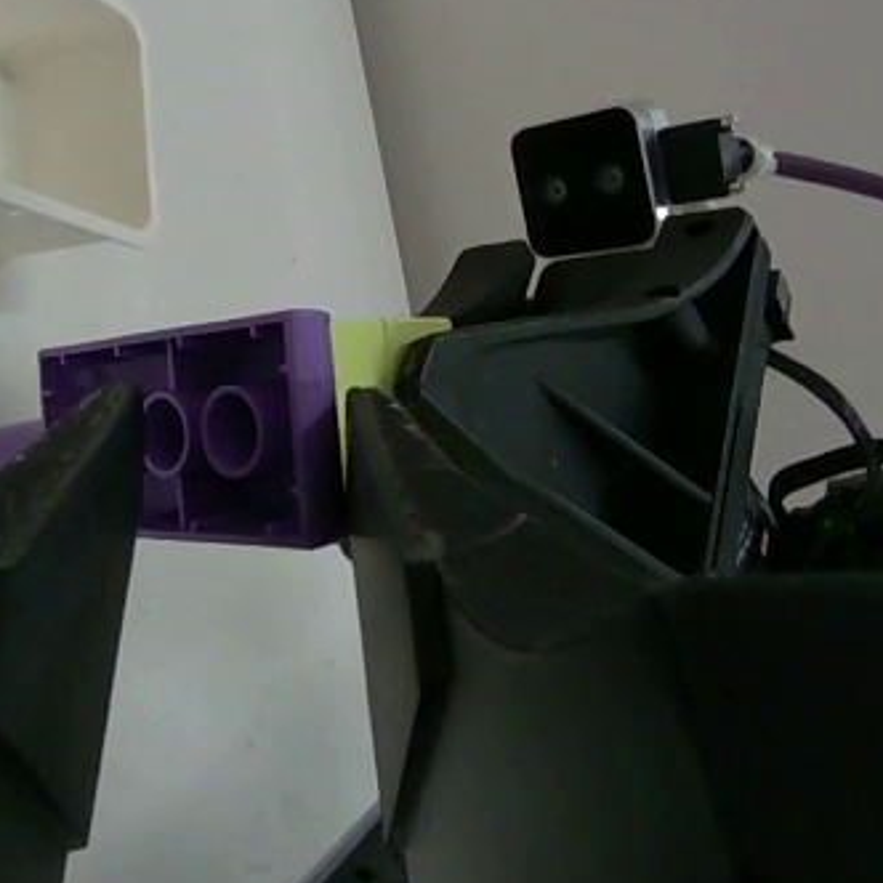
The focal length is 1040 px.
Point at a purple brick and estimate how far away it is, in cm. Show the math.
Pixel: (243, 432)
Opposite edges: (183, 327), (198, 539)
Size in pixels = sqrt((198 - 183)^2 + (539 - 327)^2) = 213 px
Real size ≈ 3.1 cm
Distance from the camera = focal length * real size / size in pixels = 1040 * 3.1 / 213 = 15.1 cm
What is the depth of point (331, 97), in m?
0.724
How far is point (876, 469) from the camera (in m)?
0.268
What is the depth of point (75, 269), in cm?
43.8
